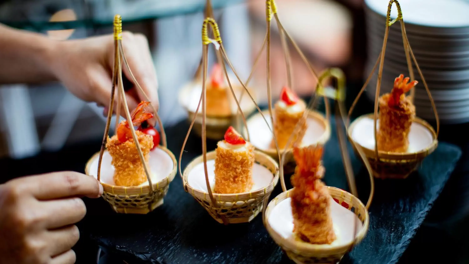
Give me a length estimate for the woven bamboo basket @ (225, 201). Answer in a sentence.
I'd say 189 mm.
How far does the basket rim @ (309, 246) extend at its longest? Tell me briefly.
83 mm, roughly.
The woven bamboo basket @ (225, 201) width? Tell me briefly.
roughly 87 mm
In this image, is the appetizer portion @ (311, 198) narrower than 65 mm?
yep
